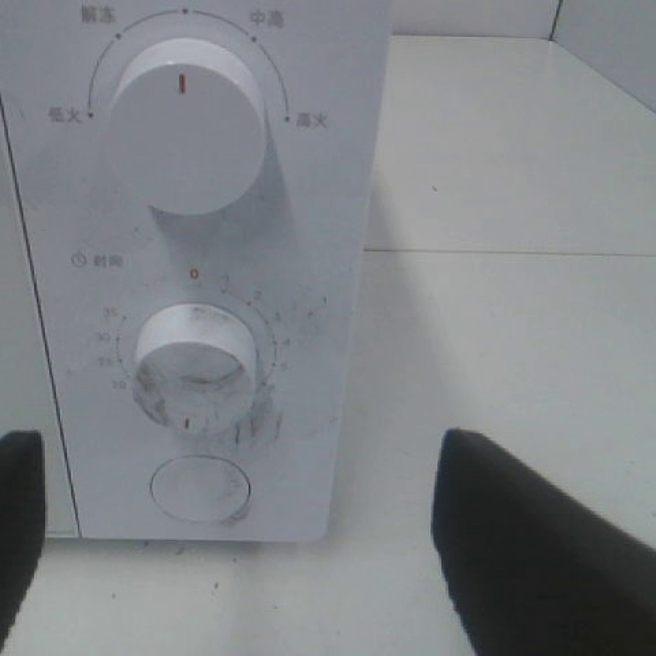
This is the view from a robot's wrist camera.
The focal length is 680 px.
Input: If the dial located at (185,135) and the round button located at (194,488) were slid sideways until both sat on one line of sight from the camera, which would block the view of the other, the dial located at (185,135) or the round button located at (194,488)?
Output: The dial.
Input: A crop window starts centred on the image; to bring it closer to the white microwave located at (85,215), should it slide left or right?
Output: Left.
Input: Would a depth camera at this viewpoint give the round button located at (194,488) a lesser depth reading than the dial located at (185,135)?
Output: No.
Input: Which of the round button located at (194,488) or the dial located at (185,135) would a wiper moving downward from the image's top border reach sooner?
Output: The dial.
